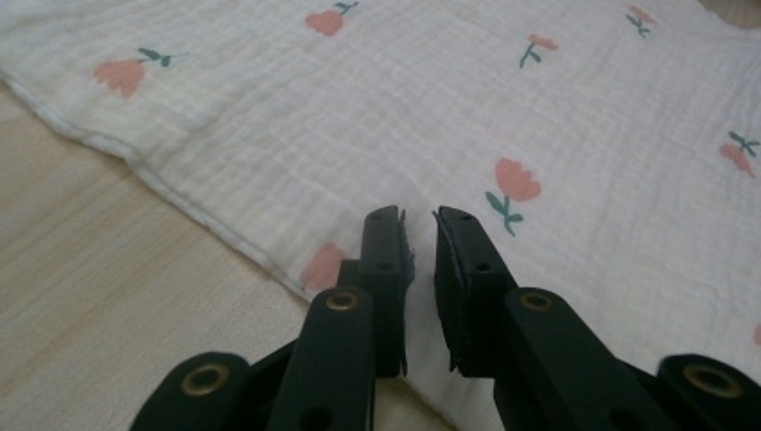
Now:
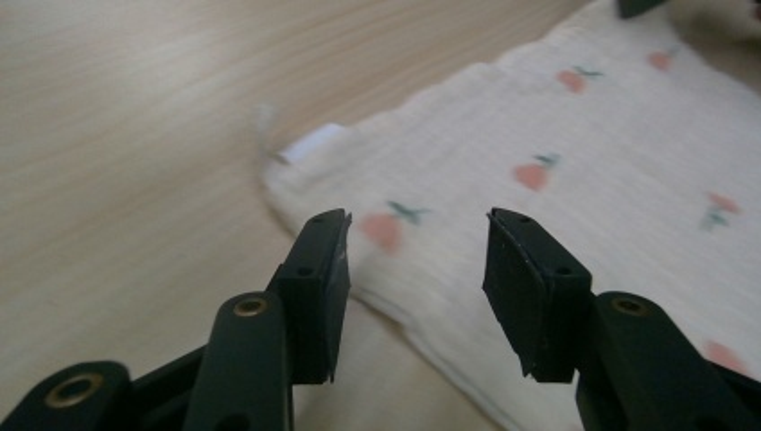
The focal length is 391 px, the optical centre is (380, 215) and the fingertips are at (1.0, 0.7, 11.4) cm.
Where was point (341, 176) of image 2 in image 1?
[74, 21]
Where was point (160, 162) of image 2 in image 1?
out of view
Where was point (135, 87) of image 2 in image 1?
out of view
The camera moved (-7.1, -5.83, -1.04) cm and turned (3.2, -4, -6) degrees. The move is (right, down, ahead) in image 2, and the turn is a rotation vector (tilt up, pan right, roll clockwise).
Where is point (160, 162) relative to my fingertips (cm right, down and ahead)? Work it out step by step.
Same point in image 1: out of view, so can't triangulate
Depth: about 15.4 cm
Right of the camera = (x - centre x) * depth / focal length = (160 - 380) * 15.4 / 391 = -8.7 cm
Down from the camera = (y - centre y) * depth / focal length = (162 - 215) * 15.4 / 391 = -2.1 cm
Offset = (right, down, depth) - fingertips = (-8.7, -2.1, 15.4) - (1.0, 0.7, 11.4) = (-9.7, -2.8, 4.0) cm
Between the fingers? no
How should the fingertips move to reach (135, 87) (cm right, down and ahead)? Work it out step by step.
Same point in image 1: out of view, so can't triangulate
Depth: about 17.1 cm
Right of the camera: about -10.9 cm
Down from the camera: about -5.7 cm
Offset = (right, down, depth) - fingertips = (-10.9, -5.7, 17.1) - (1.0, 0.7, 11.4) = (-11.9, -6.4, 5.7) cm
Between the fingers? no
